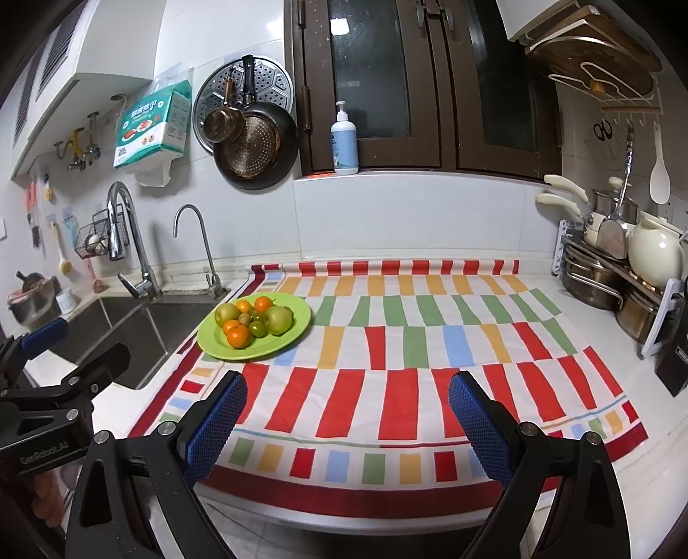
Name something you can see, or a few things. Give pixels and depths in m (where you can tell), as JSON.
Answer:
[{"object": "green plate", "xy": [297, 327], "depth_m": 0.446}, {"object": "white kettle", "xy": [654, 254]}, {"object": "striped cloth", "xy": [409, 344], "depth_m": 0.409}]

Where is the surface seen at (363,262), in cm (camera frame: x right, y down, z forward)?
(3.9, -8.2, 64.7)

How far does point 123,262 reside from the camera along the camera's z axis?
75.8cm

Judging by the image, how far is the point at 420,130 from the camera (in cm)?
56.2

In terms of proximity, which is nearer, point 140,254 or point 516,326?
point 516,326

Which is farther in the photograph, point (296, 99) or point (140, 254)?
point (140, 254)

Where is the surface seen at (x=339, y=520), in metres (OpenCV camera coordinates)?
(-0.007, 0.206, 0.179)

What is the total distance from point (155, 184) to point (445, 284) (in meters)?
0.84

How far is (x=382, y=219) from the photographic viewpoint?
0.62m

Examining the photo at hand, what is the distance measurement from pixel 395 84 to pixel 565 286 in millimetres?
690

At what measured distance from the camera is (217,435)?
0.251 ft

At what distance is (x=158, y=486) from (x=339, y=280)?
24.12 inches

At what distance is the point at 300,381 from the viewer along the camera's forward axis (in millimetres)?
352

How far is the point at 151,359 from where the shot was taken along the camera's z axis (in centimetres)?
41.8

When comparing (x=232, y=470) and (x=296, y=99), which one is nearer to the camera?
(x=232, y=470)

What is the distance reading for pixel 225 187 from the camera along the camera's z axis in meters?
0.61

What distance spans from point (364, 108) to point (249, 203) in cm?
39.0

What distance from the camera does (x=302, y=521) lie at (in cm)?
17.7
